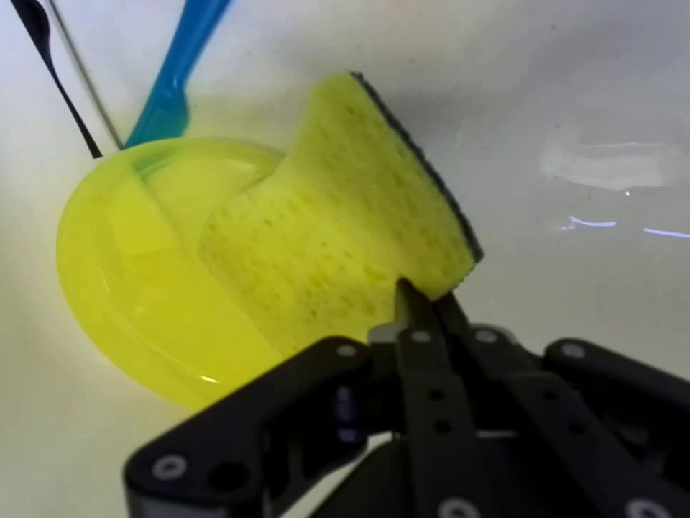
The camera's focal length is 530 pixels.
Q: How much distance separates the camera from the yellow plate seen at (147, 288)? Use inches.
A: 12.0
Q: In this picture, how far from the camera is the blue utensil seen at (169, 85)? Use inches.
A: 10.1
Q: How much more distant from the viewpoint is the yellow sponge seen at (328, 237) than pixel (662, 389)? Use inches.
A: 2.4
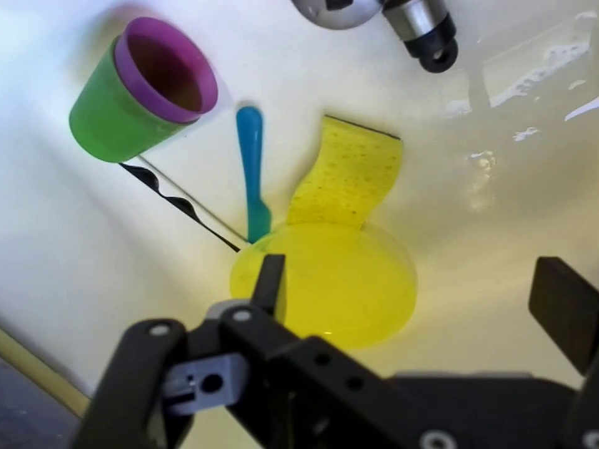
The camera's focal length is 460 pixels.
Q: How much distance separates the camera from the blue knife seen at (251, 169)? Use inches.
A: 16.5
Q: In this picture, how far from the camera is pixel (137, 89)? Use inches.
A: 12.1
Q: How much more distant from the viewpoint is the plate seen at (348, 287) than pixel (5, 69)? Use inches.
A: 4.3
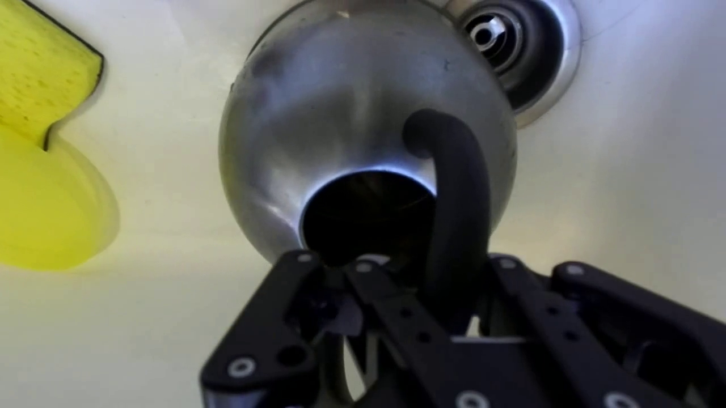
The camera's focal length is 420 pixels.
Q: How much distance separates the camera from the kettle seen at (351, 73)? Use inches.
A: 6.2
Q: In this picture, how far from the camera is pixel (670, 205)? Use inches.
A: 13.9
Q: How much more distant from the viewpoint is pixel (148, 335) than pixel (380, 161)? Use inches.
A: 13.4
